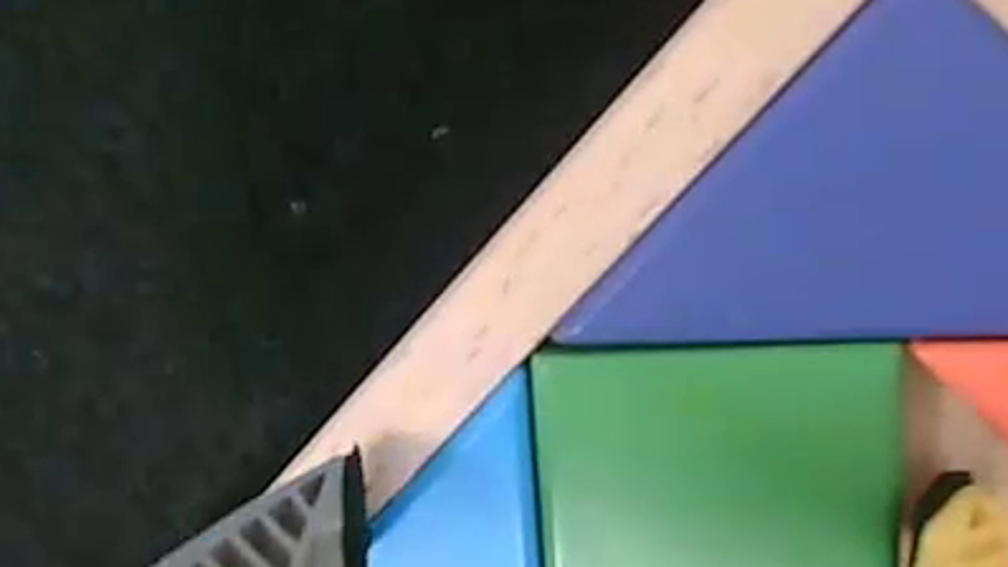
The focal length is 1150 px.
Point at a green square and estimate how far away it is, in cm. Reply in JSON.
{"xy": [723, 484], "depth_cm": 11.9}
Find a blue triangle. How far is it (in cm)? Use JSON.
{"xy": [925, 193], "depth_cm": 10.8}
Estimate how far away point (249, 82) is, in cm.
11.8
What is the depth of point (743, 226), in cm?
11.1
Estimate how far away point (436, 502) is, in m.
0.125
